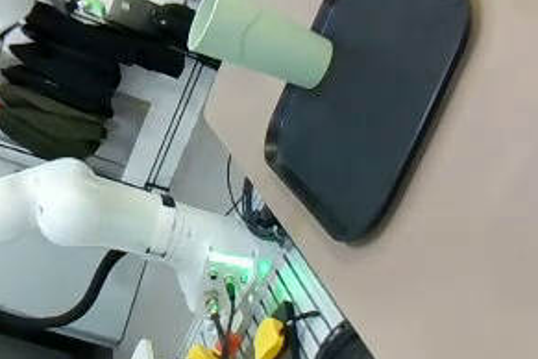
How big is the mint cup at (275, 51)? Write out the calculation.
Actual span ≈ 17.1 cm
Edge pixels: (196, 12), (324, 75)
Apparent span = √((324 − 196)² + (75 − 12)²) = 143 px
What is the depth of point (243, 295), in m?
1.122
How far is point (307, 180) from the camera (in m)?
0.742
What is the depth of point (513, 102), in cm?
45.0
